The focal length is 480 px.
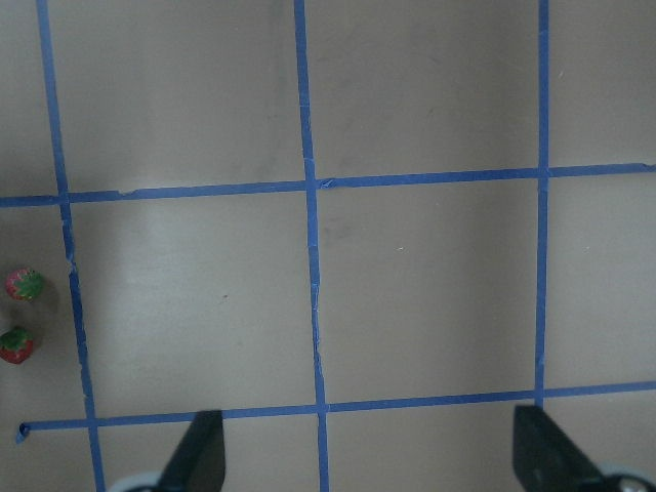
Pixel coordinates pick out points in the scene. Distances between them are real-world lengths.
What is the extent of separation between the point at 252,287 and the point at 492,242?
9.90 inches

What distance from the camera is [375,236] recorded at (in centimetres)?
48.6

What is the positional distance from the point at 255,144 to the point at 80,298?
0.239 meters

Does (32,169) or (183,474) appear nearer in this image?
(183,474)

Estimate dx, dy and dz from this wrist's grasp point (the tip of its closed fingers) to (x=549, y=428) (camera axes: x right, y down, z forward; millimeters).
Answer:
(47, -9, -33)

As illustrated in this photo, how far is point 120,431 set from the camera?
0.508 metres

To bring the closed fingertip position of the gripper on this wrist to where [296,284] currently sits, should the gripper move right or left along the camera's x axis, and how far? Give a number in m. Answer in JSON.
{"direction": "left", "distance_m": 0.046}

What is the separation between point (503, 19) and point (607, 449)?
474mm

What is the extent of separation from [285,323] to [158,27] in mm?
314

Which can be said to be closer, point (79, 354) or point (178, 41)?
point (178, 41)

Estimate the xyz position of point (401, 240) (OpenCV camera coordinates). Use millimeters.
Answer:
(73, -7, 487)

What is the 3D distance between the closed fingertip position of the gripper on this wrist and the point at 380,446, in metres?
0.397

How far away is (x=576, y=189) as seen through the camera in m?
0.485

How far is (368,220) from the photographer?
0.483 m

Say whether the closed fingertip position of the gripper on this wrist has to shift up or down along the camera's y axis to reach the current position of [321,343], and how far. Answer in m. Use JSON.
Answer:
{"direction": "down", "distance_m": 0.044}

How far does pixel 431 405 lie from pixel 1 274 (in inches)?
18.33

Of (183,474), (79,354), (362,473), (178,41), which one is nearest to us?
(183,474)

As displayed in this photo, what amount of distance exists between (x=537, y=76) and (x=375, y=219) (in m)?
0.212

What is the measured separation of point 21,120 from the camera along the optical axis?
456mm

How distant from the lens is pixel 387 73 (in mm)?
462

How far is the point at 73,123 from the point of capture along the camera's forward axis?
1.503 feet

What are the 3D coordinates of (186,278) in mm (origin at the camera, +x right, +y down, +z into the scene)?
(-146, 31, 486)

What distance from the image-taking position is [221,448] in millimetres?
143

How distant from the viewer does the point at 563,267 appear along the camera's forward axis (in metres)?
0.497

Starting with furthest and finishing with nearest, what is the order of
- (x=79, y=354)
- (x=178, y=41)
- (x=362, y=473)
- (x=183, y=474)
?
(x=362, y=473)
(x=79, y=354)
(x=178, y=41)
(x=183, y=474)

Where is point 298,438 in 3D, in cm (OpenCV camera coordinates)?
(-3.3, 20.7, 51.7)

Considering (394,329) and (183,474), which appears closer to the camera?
(183,474)
